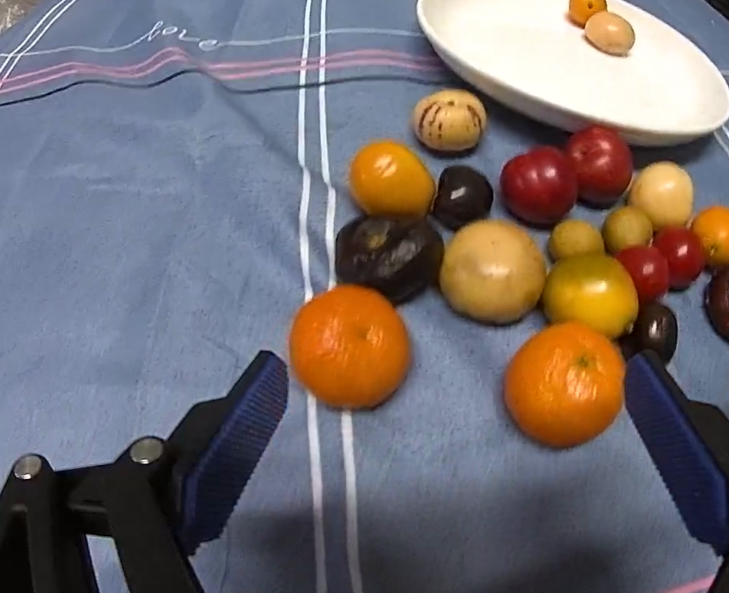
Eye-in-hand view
What's the straight distance from the point at <475, 472> over to the point at <476, 265> (metres)? Roughly is fine. Answer in a sentence. Answer: The segment joining the point at <475, 472> and the point at <476, 265> has a length of 0.08 m.
Which one's further back, the point at <540, 502> or the point at <711, 425>? Answer in a sentence. Answer: Of the point at <540, 502> and the point at <711, 425>, the one with the larger depth is the point at <540, 502>.
I'm trying to figure out if the point at <237, 525> or the point at <476, 265> is closer to the camera. Which? Answer in a sentence. Answer: Of the point at <476, 265> and the point at <237, 525>, the one nearer the lens is the point at <237, 525>.
From where this photo was taken, how far away is the point at <306, 175> (metres)? Roughly is fine. Answer in a sentence. Answer: From the viewpoint of this photo, the point at <306, 175> is 0.24 m away.
